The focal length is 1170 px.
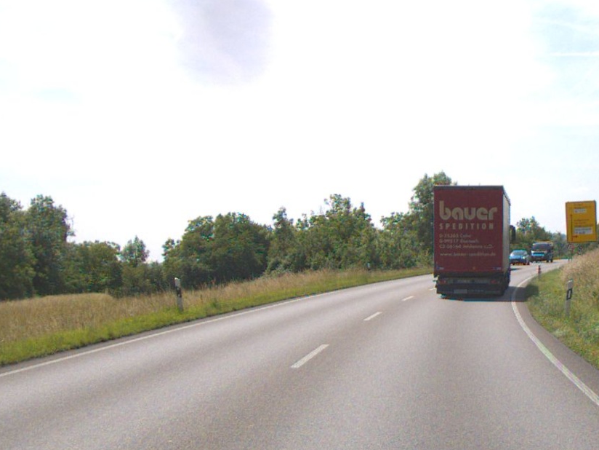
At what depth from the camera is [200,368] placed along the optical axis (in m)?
16.4

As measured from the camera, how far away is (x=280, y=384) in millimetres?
14231

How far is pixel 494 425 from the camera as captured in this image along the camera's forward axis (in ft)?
35.1

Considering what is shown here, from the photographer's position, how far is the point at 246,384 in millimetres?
14267

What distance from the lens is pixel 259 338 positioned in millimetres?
22208

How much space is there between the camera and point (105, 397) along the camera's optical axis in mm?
13236

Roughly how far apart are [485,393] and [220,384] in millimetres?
3236

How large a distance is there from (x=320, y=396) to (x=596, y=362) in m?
5.83

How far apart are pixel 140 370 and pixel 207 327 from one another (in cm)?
974

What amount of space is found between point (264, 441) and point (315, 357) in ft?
26.6

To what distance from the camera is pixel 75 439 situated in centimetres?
994

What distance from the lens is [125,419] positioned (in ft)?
37.4

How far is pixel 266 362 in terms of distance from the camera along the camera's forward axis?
17.1m

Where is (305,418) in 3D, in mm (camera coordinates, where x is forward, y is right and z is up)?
(11377, 64, -1778)

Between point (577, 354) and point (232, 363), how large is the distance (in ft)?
18.3

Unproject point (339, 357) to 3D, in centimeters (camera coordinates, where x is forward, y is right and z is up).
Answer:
(1780, 61, -192)

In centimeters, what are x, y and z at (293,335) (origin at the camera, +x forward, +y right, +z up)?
(2317, -12, -206)

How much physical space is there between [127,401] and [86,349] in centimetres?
796
